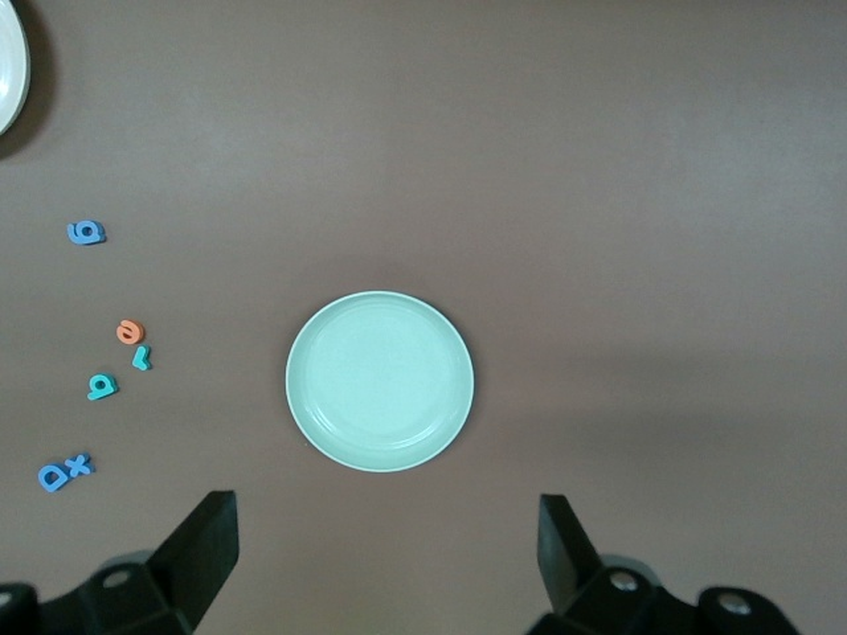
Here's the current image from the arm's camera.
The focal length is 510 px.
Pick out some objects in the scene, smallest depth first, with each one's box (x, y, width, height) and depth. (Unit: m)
- blue letter: [67, 220, 39, 25], 0.542 m
- orange letter: [116, 320, 30, 25], 0.557 m
- mint green plate: [286, 291, 188, 181], 0.559 m
- blue letter: [65, 454, 30, 25], 0.585 m

